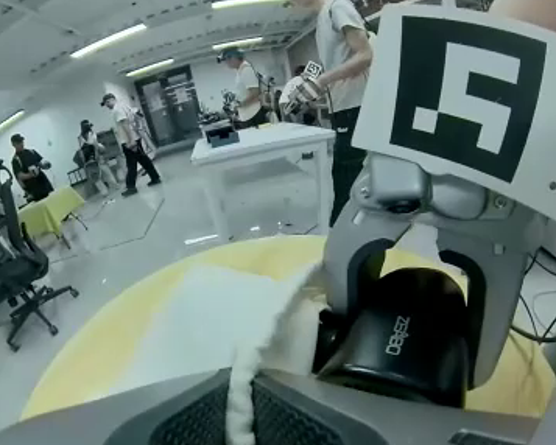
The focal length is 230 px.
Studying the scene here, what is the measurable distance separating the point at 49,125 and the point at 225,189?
19.946ft

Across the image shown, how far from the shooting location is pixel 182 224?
7.691 feet

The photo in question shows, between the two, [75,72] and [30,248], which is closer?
[30,248]

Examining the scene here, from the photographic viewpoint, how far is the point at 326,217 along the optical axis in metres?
1.242

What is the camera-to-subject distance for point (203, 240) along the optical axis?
2.016 m

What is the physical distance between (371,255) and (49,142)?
22.939 feet

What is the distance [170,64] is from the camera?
4814 mm

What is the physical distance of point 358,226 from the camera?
0.454 feet

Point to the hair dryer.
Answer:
(405, 338)

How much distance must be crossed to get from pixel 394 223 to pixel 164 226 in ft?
8.533

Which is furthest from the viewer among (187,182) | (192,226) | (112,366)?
(187,182)

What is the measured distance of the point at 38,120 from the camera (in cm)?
369.3

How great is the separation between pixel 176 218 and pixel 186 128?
3.882 metres

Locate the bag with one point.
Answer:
(246,403)

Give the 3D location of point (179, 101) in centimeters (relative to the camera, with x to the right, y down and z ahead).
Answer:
(-224.5, -298.8, 515.2)

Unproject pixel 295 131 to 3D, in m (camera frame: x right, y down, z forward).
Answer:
(0.091, -0.451, 1.163)

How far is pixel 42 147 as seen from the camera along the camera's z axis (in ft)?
13.058

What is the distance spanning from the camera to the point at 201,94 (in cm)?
527.2

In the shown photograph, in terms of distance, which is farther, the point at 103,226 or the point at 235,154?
the point at 103,226
